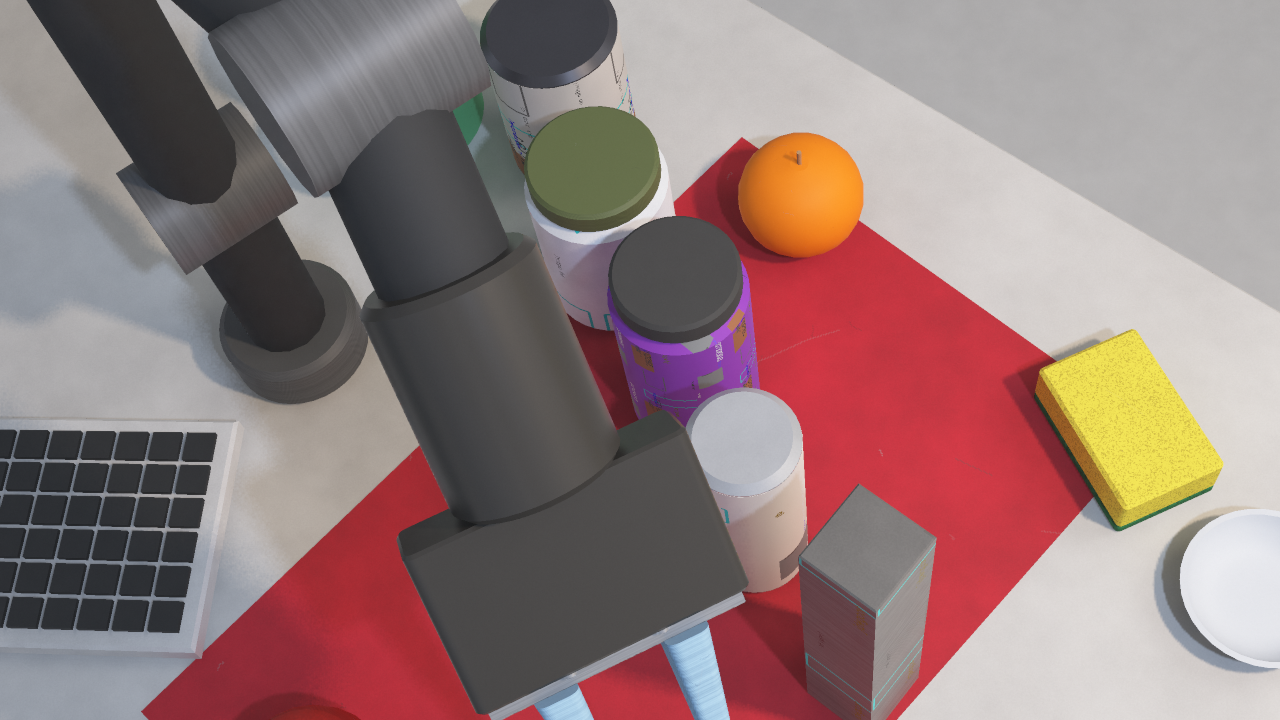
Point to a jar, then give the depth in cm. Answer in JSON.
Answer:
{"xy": [592, 199], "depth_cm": 83.6}

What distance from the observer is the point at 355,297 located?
3.076ft

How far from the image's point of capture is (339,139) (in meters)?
0.49

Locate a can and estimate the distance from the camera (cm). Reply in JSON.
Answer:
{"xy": [552, 62], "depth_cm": 88.7}

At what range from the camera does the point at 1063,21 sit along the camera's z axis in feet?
6.79

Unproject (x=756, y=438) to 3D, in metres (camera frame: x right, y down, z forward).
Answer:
(0.051, 0.035, 0.750)

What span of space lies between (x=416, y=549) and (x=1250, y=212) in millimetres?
1593

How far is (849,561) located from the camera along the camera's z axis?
66.1cm

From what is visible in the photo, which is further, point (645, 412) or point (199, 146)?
point (645, 412)

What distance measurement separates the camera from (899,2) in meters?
2.11

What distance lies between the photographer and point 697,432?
29.68 inches

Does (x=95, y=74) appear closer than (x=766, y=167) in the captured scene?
Yes

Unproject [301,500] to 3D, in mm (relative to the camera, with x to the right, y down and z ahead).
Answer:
(-181, 75, 909)

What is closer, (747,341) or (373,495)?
(747,341)

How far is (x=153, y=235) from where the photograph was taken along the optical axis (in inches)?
39.30

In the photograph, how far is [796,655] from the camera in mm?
841

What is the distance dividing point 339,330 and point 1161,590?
44.5 centimetres

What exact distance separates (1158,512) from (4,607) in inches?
23.27

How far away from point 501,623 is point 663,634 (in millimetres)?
57
